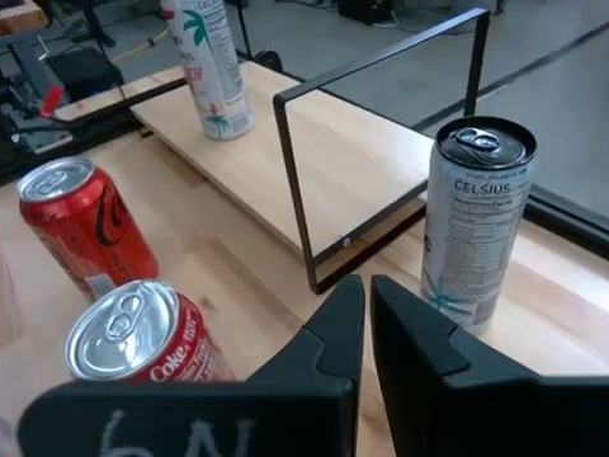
To pass between the pale can at column 484, row 150 and the white palm-print can at column 211, row 51 without going around either, which side of the white palm-print can at column 211, row 51 should the fingers skim past, right or left?
Right.
If this photo were mirrored by mistake, on which side of the white palm-print can at column 211, row 51 would the pale can at column 484, row 150 appear, right or left?
Left.
Does `assert z(the white palm-print can at column 211, row 51) >= z(the pale can at column 484, row 150)` pass, with z the distance along the camera's optical axis?
Yes.
Would shoving the red cola can at column 140, row 340 leftward bring it closer to the middle of the picture?
No.
Lowering the maximum range of a depth filter until one of the pale can at column 484, row 150 or the white palm-print can at column 211, row 51 is dropped, which goes first?
The white palm-print can.
If the photo is trimmed a little at a time from the top, which of the white palm-print can at column 211, row 51 or the pale can at column 484, row 150 gets cut off first?
The white palm-print can.
